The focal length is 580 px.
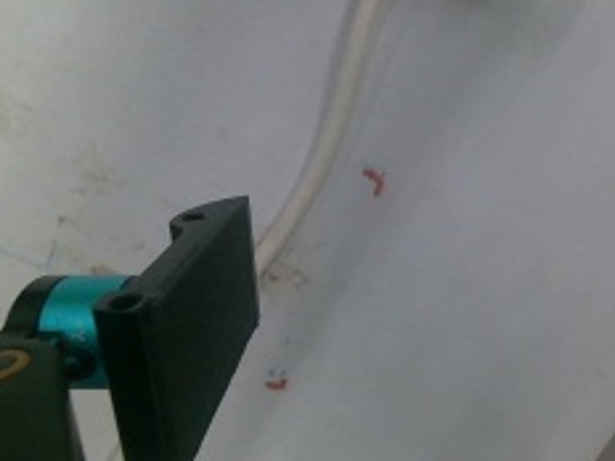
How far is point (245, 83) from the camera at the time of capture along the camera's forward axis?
0.695ft

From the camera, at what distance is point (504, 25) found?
0.633ft

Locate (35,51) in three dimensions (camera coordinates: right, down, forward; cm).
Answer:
(-9.4, -6.3, 21.9)

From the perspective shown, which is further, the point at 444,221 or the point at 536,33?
the point at 444,221

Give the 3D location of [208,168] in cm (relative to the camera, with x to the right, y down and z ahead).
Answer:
(-3.6, -2.3, 22.3)

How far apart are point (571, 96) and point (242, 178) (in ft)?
0.41

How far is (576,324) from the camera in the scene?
0.22 metres

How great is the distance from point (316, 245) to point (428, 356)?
66 millimetres

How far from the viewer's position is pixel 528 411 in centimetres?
23.6

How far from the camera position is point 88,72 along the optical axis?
0.717 feet

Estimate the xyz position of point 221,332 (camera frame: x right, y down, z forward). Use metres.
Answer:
(-0.014, 0.017, 0.098)

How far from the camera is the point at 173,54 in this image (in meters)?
0.21

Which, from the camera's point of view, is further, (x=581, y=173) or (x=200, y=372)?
(x=581, y=173)

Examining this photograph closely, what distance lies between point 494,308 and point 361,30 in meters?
0.12

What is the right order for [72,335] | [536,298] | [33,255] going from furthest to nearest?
[33,255] > [536,298] > [72,335]

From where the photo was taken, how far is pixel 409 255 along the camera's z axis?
0.22 meters

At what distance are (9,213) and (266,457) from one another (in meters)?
0.14

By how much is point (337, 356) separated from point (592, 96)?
14.3cm

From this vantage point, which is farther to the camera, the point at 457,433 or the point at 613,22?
the point at 457,433

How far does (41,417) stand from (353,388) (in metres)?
0.19

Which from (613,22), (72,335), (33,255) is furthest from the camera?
(33,255)

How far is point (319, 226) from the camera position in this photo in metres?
0.22

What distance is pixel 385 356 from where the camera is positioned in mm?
237
